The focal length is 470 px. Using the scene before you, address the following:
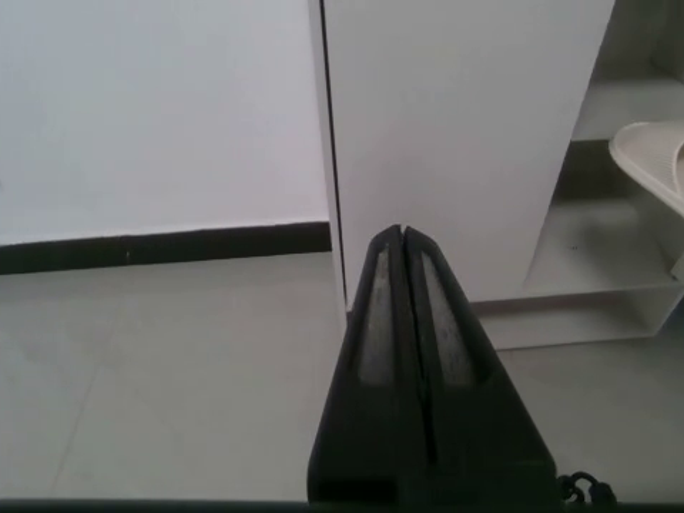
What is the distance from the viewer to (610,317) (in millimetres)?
651

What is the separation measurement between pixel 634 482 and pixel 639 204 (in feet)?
1.182

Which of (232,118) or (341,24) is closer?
(341,24)

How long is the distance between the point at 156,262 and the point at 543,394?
1.972 feet

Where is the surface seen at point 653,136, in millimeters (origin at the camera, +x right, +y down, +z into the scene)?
(252, -98, 362)

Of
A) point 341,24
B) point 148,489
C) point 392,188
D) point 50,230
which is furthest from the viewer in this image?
point 50,230

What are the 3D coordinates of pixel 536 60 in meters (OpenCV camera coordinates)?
(0.150, -0.151, 0.350)

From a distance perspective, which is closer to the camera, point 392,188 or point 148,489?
point 392,188

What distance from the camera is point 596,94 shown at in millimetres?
519

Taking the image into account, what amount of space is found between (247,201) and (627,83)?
0.521m

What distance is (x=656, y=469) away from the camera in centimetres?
52.6

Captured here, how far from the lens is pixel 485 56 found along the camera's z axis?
0.346 m

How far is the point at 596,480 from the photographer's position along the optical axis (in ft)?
1.672

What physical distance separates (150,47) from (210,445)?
18.82 inches

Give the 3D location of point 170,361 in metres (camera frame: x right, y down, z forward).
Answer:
(-0.236, 0.144, 0.643)

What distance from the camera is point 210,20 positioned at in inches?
21.06

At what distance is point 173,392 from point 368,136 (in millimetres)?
435

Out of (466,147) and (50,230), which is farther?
(50,230)

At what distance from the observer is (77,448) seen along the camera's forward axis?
57.4 cm

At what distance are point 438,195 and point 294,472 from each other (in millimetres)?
357

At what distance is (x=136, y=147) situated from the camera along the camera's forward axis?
0.629 metres

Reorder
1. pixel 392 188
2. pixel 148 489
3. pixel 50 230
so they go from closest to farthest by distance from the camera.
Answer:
pixel 392 188 → pixel 148 489 → pixel 50 230

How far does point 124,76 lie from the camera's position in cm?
57.1
